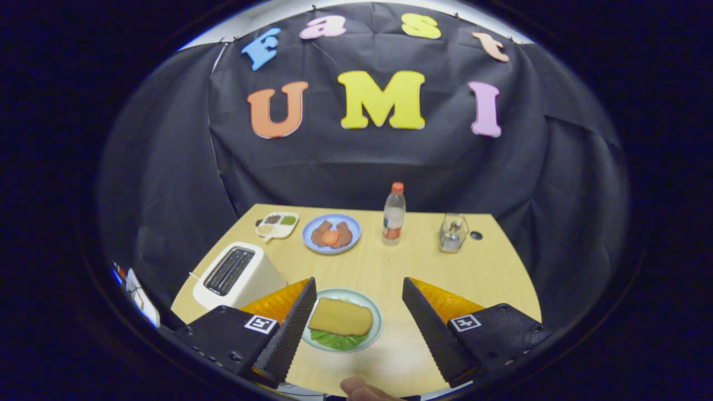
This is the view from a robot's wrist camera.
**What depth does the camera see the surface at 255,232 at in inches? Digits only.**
24.1

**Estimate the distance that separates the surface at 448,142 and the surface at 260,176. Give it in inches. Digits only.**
36.4

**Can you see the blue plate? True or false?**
true

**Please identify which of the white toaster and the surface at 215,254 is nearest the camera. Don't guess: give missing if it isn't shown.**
white toaster

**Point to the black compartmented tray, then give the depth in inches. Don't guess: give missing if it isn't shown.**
missing

